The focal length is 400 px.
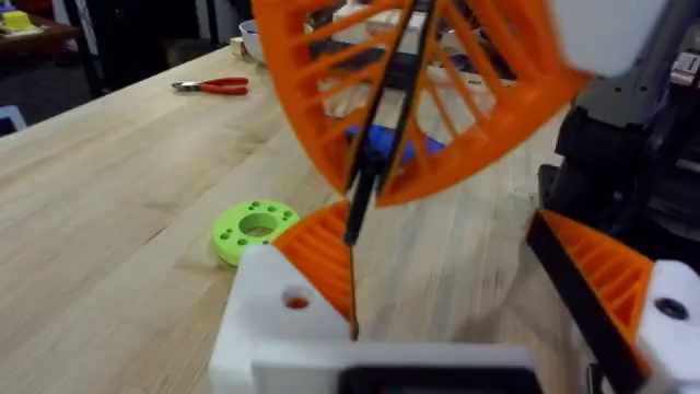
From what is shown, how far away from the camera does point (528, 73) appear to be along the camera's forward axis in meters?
0.104

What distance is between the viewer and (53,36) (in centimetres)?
128.7

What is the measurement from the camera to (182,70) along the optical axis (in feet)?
2.606

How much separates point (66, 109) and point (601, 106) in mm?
3062

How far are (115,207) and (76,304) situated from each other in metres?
0.136

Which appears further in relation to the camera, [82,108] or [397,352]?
[82,108]

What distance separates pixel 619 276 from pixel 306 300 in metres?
0.130

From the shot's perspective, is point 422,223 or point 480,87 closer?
point 422,223

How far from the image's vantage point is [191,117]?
0.631 meters

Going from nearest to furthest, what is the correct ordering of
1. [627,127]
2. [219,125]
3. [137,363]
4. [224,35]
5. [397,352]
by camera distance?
[397,352]
[137,363]
[627,127]
[219,125]
[224,35]

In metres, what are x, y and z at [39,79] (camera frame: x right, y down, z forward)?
(-2.295, -0.910, 2.976)

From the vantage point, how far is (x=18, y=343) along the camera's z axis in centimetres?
30.2

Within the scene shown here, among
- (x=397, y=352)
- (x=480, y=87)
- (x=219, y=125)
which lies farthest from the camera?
(x=480, y=87)

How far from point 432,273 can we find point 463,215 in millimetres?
111

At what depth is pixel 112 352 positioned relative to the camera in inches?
11.82

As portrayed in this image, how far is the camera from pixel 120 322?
32.2 cm

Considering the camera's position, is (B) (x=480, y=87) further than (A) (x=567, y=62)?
Yes

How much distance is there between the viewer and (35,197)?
44.1cm

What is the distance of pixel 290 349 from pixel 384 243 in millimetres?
336

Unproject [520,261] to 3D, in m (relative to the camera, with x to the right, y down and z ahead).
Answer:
(0.181, 0.063, 0.416)

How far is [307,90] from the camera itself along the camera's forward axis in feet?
0.396

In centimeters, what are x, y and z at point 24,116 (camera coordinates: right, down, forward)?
(-200.6, -52.6, 247.9)

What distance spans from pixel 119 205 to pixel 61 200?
0.212 feet
